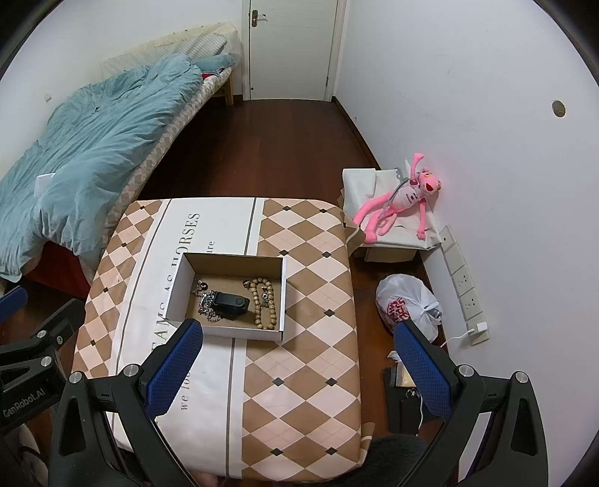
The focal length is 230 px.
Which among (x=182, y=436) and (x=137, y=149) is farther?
(x=137, y=149)

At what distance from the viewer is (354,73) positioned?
138.1 cm

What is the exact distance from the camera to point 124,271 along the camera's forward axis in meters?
0.396

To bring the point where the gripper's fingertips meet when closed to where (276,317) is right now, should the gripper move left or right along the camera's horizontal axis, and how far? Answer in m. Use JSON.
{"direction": "left", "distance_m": 0.036}

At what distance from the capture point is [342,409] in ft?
0.975

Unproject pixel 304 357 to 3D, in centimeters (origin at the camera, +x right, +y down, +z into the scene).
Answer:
(1.1, 16.3, 34.4)

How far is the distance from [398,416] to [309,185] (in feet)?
3.893

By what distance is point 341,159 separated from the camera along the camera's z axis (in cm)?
143.1

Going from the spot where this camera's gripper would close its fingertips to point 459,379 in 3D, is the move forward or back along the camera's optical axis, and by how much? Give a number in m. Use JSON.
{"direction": "back", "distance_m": 0.071}

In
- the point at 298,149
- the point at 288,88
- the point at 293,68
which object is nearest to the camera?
the point at 298,149

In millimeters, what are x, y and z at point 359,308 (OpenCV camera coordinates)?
(239, 207, 855)

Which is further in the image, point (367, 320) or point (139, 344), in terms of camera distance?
point (367, 320)

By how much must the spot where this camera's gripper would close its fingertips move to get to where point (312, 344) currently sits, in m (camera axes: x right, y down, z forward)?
(0.024, 0.109, 0.227)

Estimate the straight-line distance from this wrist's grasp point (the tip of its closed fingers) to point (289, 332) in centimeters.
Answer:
25.4

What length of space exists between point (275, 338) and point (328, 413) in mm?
148

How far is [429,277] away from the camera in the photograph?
2.777 ft

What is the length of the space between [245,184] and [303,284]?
971 mm

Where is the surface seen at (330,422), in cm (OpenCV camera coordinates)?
(5.0, 25.7, 28.5)

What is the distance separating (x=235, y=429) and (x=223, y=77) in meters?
1.996

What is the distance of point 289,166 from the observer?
52.93 inches

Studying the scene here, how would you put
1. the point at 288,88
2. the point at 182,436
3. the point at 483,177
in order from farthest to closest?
the point at 288,88, the point at 483,177, the point at 182,436

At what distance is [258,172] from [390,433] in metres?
1.442

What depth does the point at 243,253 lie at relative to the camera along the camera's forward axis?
444 millimetres

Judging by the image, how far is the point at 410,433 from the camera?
1.853 feet

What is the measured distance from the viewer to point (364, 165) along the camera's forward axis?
142.1 cm

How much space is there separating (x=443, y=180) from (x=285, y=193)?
78.9 cm

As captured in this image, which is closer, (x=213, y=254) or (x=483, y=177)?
(x=213, y=254)
